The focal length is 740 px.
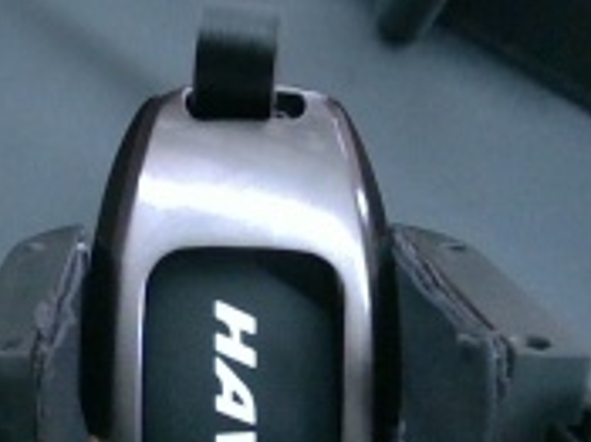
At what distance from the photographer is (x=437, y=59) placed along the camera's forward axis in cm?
17.6

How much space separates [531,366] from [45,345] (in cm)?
4.7

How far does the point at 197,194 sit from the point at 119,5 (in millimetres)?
92

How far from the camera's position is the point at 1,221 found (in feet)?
0.493

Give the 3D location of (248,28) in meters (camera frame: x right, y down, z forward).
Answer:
(-0.007, -0.025, 0.098)

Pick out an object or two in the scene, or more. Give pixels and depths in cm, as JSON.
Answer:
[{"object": "HAVAL key fob", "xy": [238, 345], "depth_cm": 8.8}]

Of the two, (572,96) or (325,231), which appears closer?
(325,231)

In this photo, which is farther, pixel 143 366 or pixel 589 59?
pixel 589 59

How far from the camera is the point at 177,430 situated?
0.085 meters

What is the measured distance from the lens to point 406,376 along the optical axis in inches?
3.67

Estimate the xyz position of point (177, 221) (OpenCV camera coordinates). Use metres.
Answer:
(-0.015, 0.000, 0.091)

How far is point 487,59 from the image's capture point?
0.178 m

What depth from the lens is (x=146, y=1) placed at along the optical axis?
16.8 centimetres

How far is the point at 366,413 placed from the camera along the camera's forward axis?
0.294ft

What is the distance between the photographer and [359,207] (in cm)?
9.6

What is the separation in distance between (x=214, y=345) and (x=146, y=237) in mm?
16
